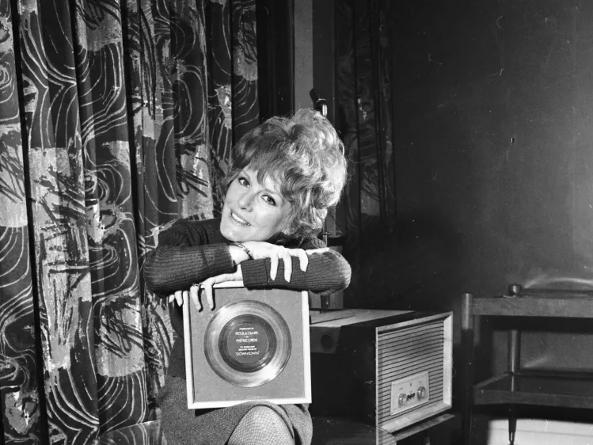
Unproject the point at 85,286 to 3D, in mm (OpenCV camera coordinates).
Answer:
(-544, 164, 1712)

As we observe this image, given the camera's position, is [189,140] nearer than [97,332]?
No

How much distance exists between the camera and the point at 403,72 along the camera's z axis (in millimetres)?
2462

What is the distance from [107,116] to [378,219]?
3.69ft

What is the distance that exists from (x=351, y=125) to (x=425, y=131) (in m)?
0.30

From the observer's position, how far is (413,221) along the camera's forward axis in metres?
2.47

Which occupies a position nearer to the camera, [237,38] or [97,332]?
[97,332]

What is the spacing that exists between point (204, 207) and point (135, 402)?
2.16 ft

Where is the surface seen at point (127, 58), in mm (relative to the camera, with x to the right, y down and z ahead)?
(-495, -477, 1946)

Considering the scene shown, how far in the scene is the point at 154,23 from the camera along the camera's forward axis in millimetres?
2019

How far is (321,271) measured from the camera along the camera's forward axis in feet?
4.19

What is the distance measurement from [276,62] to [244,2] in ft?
0.84

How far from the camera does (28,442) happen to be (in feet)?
5.19

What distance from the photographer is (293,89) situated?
8.34 feet

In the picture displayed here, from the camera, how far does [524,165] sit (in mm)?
2247

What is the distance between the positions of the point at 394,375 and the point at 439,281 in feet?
1.74

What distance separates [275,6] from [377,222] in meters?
0.90

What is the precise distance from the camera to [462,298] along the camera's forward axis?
7.12 ft

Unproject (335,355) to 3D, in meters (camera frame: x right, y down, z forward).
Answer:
(0.11, 0.39, 1.95)

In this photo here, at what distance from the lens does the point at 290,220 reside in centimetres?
136
